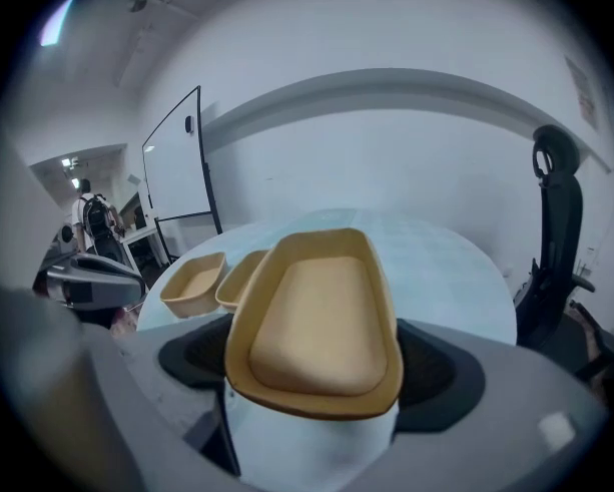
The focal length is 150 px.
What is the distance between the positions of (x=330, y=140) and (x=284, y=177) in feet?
1.238

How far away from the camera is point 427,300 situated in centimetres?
19.2

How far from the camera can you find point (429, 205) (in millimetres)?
702

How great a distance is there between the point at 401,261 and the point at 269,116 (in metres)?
1.141

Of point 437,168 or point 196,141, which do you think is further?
point 196,141

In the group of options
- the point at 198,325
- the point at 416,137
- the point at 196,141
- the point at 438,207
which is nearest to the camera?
the point at 198,325

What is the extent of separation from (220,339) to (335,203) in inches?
36.68

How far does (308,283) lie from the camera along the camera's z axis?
14.3 cm

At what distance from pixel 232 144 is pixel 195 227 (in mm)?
1088

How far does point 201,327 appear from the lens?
0.066m

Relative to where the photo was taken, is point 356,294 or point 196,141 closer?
point 356,294

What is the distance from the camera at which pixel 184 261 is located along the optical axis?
0.441 meters

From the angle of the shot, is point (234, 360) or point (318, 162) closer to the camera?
point (234, 360)

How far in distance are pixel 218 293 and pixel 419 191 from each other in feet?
3.209

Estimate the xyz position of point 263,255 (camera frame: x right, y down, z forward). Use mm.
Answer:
(-94, 20, 323)

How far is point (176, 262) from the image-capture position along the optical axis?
17.37 inches

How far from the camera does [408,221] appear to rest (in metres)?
0.550

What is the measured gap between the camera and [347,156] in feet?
2.558

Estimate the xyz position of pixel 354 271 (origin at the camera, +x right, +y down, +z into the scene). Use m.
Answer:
(0.047, 0.025, 0.146)

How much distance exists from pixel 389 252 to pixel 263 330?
34.0cm

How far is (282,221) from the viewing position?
76.2 centimetres

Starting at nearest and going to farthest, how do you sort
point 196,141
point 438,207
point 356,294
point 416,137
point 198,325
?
point 198,325
point 356,294
point 416,137
point 438,207
point 196,141

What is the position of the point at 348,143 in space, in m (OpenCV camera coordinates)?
(0.230, -0.582, 0.745)
